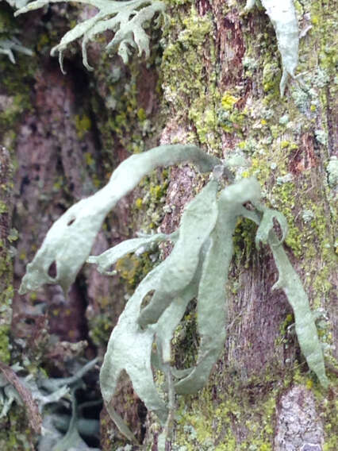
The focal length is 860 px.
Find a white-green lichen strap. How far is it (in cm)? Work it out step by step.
Pixel: (217, 283)
Edges: (191, 393), (240, 180)
Apparent size = √((240 - 191)² + (393 - 180)²) = 219 px
Actual size ≈ 3.7 cm
Distance = focal length × actual size / apparent size = 860 × 3.7 / 219 = 14.5 cm
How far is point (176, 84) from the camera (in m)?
0.174
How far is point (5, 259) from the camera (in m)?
0.186
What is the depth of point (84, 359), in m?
0.200
